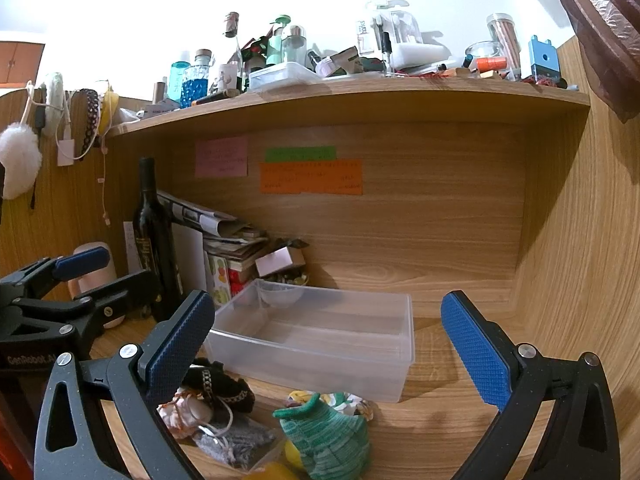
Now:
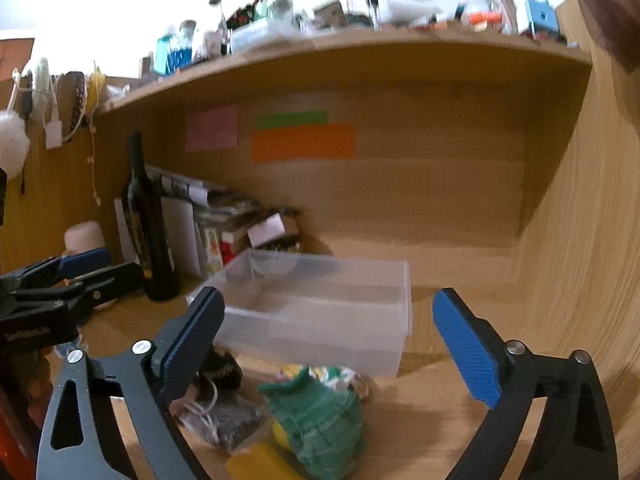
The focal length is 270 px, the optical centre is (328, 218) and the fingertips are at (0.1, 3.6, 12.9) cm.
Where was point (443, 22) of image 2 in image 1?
[452, 70]
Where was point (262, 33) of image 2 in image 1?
[281, 75]
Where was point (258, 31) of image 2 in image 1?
[276, 72]
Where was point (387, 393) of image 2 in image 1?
[391, 417]
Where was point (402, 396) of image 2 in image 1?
[405, 419]
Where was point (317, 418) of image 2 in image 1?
[329, 439]
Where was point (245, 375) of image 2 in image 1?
[258, 400]
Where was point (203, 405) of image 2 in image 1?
[218, 428]
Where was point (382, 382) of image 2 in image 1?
[386, 407]
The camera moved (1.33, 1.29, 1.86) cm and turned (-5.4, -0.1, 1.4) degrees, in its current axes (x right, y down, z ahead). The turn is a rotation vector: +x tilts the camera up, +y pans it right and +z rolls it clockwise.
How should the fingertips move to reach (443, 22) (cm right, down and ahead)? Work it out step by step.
Same point in image 1: (452, 70)
Lens distortion: too large to triangulate
Depth ≈ 19.1 cm
Right of the camera ≈ 11.2 cm
Down from the camera ≈ -19.0 cm
Offset = (right, down, depth) - fingertips = (11.2, -19.0, 19.1) - (0.1, 3.6, 12.9) = (11.1, -22.6, 6.2) cm
Would the fingertips close on that exact spot? no
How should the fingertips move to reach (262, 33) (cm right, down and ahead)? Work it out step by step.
Same point in image 1: (281, 75)
Lens distortion: too large to triangulate
Depth ≈ 21.2 cm
Right of the camera ≈ -6.4 cm
Down from the camera ≈ -18.1 cm
Offset = (right, down, depth) - fingertips = (-6.4, -18.1, 21.2) - (0.1, 3.6, 12.9) = (-6.5, -21.7, 8.3) cm
Would the fingertips close on that exact spot? no
